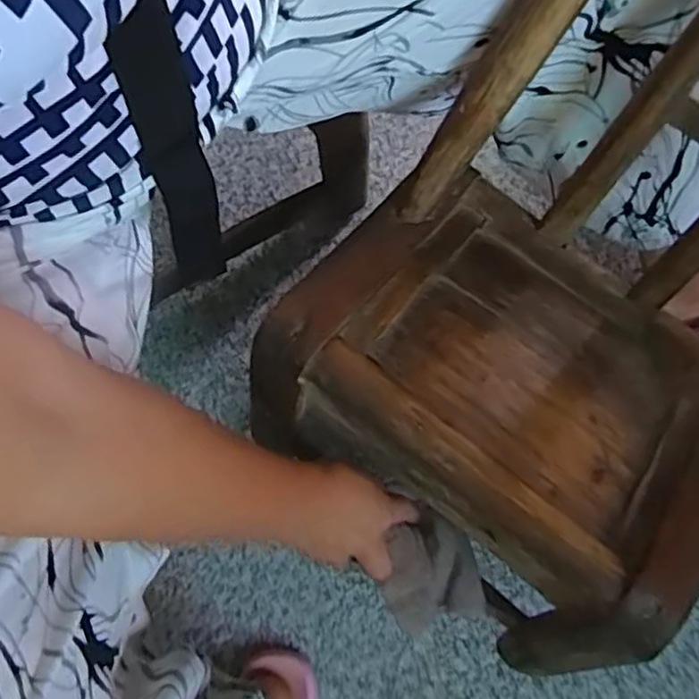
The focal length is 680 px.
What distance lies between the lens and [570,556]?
0.413m

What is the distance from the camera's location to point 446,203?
1.695 feet

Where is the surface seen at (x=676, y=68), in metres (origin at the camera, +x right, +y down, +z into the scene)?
(0.202, -0.174, 0.419)

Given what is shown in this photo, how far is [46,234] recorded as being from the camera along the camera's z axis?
0.338 m

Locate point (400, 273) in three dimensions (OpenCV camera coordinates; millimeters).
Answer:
(36, -54, 486)

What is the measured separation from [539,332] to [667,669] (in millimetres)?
393

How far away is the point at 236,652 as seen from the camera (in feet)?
2.170

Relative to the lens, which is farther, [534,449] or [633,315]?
[633,315]

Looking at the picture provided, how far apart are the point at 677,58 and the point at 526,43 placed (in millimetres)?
96

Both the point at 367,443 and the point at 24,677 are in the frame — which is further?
the point at 367,443

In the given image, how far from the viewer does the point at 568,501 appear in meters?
0.438

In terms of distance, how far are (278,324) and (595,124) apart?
297mm

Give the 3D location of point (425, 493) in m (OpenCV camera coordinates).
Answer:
(0.055, 0.104, 0.490)

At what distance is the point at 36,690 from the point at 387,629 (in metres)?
0.443

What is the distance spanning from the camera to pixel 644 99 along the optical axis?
437mm

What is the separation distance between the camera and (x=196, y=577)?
0.678 metres

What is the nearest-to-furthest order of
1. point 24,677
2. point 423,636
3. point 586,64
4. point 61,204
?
point 24,677, point 61,204, point 586,64, point 423,636

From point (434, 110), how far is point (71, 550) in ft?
1.337

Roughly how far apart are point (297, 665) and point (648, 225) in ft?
1.702

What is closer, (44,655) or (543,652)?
(44,655)

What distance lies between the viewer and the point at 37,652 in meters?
0.288

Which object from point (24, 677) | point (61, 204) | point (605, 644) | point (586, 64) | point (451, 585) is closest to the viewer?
point (24, 677)

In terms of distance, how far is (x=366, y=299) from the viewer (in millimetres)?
470
